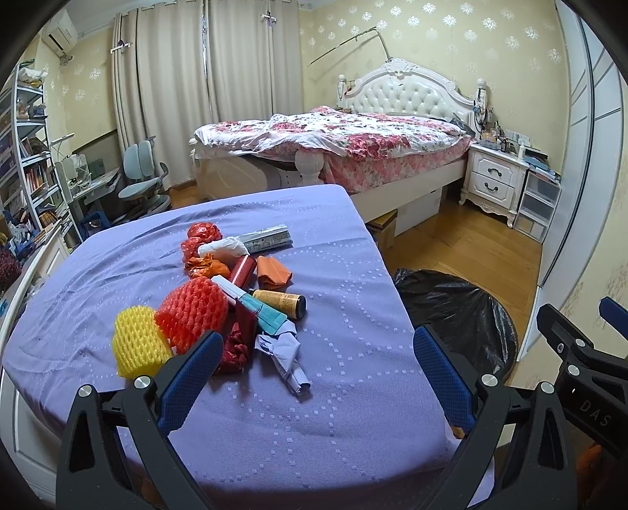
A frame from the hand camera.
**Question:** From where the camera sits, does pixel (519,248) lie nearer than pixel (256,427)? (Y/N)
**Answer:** N.

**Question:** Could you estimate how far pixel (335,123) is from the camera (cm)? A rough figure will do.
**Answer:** ~127 centimeters.

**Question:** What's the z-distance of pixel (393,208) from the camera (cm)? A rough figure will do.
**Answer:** ~118 centimeters.

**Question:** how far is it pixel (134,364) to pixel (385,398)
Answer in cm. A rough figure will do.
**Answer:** ~21 centimeters.

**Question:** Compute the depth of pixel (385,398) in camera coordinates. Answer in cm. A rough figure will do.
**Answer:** ~16 centimeters.

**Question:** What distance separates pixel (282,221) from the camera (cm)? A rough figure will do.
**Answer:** ~39 centimeters.

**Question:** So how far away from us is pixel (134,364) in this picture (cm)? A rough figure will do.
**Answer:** ~15 centimeters.

